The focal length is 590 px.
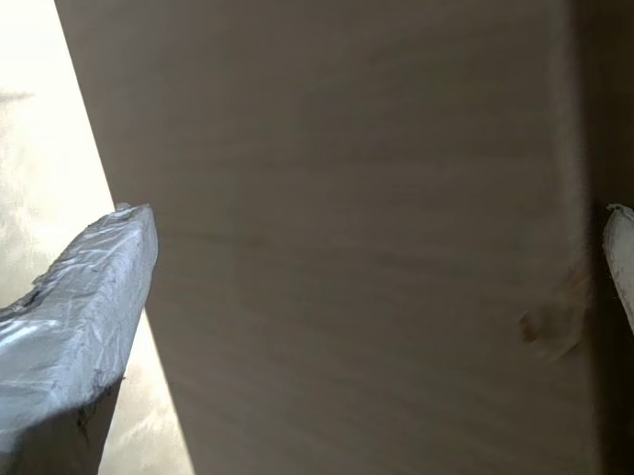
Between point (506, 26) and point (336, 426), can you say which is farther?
point (336, 426)

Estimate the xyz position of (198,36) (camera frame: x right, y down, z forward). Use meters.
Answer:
(-0.040, -0.068, 0.204)

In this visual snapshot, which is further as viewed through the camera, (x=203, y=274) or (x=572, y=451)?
(x=203, y=274)

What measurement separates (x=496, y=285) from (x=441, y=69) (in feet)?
0.173

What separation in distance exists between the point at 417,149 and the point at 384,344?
0.204ft

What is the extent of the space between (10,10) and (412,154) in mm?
436

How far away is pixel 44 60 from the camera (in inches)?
18.89

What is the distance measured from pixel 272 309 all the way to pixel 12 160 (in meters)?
0.342

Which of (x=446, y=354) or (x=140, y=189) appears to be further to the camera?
(x=140, y=189)

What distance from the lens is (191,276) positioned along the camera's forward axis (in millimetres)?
259

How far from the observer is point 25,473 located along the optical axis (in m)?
0.067

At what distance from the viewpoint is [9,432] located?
0.224 feet

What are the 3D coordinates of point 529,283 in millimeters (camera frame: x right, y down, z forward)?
(49, 11, 134)

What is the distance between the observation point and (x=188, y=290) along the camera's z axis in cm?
26.4

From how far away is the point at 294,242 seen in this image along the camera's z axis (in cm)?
19.7

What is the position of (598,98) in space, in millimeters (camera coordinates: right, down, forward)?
(61, -30, 126)

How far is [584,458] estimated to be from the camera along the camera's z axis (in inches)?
5.49

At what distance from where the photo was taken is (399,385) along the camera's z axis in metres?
0.178

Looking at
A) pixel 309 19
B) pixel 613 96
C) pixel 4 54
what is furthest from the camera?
pixel 4 54

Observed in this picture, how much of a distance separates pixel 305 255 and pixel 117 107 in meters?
0.124

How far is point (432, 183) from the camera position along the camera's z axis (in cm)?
14.8

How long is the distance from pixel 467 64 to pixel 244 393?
17.3cm

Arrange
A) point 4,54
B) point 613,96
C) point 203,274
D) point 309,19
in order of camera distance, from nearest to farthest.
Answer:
point 613,96 < point 309,19 < point 203,274 < point 4,54
